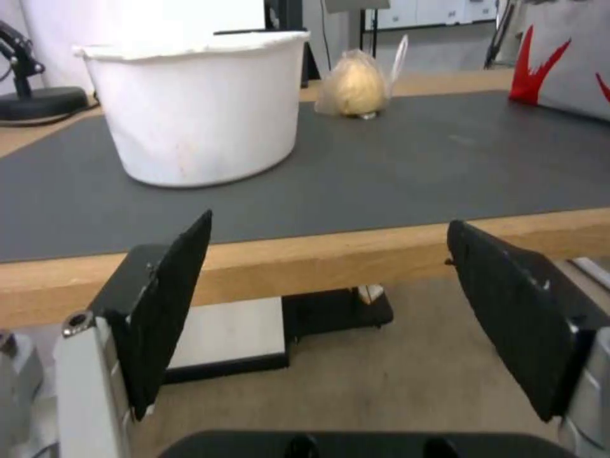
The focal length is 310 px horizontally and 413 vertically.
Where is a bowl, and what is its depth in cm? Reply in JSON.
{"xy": [197, 108], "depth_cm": 25.2}
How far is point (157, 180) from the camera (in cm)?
28.8
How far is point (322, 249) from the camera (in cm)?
22.0
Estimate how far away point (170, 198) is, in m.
0.28
